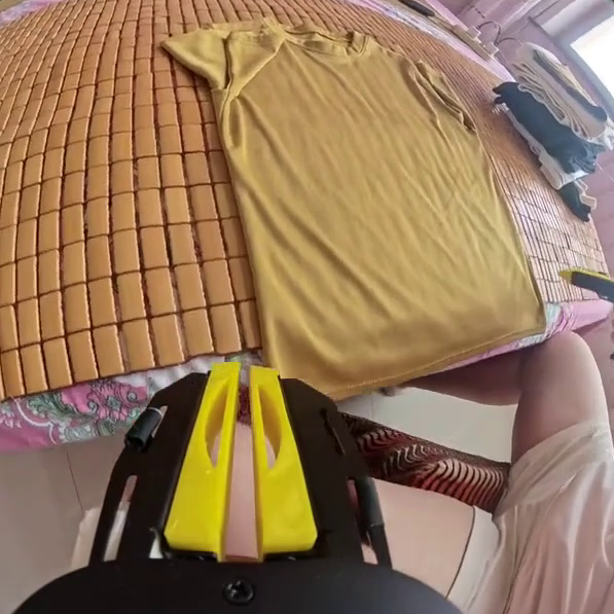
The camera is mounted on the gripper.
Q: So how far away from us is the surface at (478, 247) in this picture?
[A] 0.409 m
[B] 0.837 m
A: [A] 0.409 m
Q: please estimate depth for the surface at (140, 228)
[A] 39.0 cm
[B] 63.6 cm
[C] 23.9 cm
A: [C] 23.9 cm
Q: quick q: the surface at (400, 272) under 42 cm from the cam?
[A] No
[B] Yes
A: [B] Yes
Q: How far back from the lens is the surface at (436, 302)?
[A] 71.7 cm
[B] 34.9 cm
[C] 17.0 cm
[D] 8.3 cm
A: [B] 34.9 cm
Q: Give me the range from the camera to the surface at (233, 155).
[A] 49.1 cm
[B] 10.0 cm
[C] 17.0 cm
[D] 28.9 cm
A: [D] 28.9 cm
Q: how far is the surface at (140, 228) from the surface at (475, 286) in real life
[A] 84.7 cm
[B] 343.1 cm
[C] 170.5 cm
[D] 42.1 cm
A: [D] 42.1 cm
